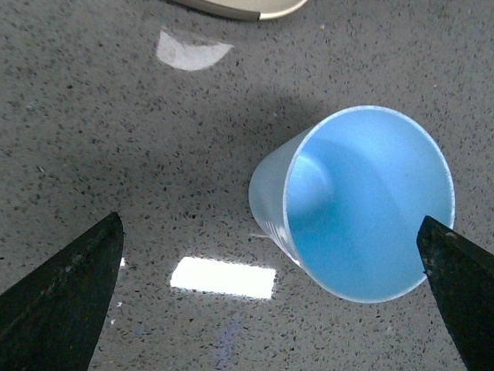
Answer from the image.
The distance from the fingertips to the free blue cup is 11.7 centimeters.
